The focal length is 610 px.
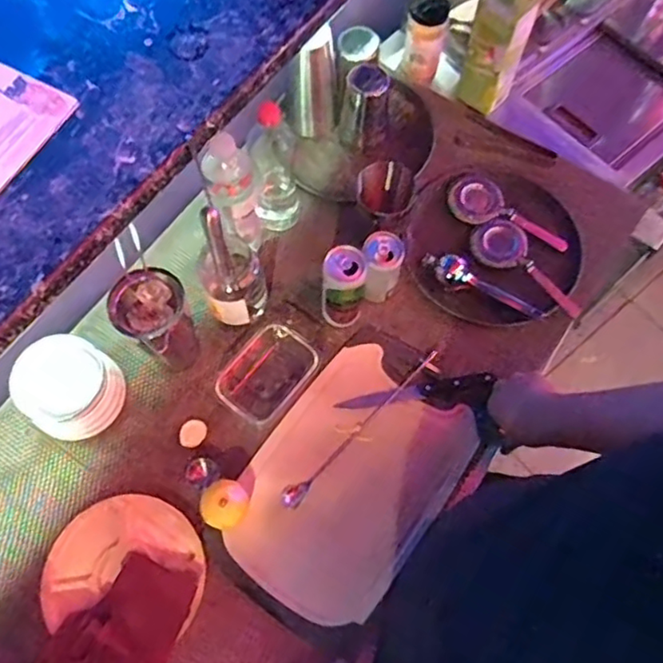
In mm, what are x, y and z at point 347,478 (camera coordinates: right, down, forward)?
(22, 200, 826)

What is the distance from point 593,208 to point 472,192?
23.8 cm

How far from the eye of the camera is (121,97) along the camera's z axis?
2.337 feet

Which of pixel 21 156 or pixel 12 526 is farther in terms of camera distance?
pixel 12 526

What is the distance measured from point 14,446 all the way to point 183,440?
234 mm

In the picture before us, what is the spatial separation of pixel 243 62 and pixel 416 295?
404 millimetres

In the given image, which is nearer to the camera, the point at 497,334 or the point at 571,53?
the point at 497,334

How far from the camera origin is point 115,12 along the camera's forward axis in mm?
766

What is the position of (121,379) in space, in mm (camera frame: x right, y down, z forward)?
(-289, 66, 832)

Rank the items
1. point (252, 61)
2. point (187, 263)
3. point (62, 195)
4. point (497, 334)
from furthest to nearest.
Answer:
point (187, 263), point (497, 334), point (252, 61), point (62, 195)

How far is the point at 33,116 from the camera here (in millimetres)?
698

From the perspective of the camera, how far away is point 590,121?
1.14 m

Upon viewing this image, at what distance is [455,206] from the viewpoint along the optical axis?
973mm

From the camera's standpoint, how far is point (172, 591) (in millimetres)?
746

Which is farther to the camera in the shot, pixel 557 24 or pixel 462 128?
pixel 557 24

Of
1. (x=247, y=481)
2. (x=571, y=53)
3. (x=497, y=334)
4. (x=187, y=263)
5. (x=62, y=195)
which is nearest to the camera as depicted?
(x=62, y=195)

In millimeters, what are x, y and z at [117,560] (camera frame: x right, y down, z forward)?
(-273, 291, 770)

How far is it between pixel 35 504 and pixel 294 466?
1.157 feet

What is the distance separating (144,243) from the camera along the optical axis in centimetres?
75.9

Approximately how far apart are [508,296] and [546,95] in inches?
18.51

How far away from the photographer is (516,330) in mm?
904

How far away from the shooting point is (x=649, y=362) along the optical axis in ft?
6.07

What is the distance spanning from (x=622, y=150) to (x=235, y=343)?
0.80 metres
